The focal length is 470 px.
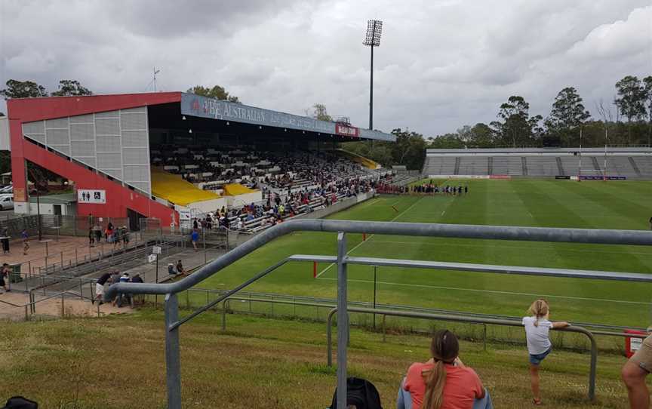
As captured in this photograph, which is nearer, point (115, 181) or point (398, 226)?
point (398, 226)

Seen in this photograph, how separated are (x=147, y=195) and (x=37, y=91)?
53362 mm

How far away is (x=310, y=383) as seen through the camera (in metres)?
4.97

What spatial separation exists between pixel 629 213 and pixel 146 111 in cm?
3313

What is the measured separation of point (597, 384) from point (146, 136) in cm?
2722

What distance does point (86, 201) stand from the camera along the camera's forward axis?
29891 millimetres

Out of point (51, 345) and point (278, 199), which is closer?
point (51, 345)

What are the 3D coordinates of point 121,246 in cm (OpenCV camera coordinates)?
(-1057, 216, 2436)

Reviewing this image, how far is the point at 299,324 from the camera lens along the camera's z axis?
1191 cm

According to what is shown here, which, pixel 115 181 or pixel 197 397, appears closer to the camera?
pixel 197 397

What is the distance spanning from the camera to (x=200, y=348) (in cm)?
725

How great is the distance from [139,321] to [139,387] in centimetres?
665

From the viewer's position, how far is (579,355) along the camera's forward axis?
939 centimetres

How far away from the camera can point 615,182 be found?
6322cm

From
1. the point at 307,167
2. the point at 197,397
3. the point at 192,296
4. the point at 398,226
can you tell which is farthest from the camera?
the point at 307,167

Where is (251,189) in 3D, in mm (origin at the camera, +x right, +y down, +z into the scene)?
(-5993, -1186, 38062)

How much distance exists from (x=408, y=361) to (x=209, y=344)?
328 centimetres

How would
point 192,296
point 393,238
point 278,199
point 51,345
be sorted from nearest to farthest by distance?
point 51,345 → point 192,296 → point 393,238 → point 278,199

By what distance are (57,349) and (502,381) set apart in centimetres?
602

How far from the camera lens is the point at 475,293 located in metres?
16.0

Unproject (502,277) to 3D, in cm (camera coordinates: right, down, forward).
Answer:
(661, 273, 1772)

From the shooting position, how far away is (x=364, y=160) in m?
77.4

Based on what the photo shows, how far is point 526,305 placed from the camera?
573 inches
